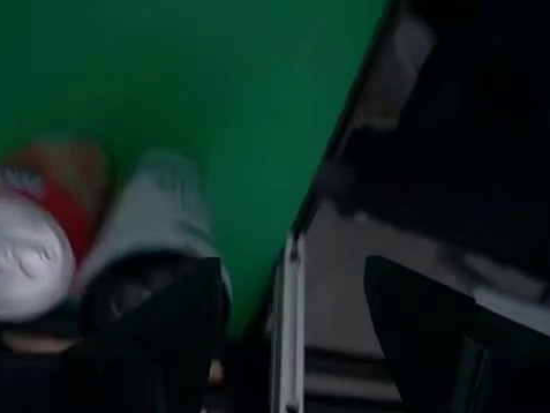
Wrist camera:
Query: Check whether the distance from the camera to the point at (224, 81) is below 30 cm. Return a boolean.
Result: true
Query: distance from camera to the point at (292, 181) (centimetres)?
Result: 29.5 cm
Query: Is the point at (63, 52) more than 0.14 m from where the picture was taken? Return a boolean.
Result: true
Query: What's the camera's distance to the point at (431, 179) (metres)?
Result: 0.334 m
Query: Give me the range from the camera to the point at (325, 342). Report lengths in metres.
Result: 0.365 m
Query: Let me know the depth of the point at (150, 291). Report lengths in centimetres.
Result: 12.3 cm
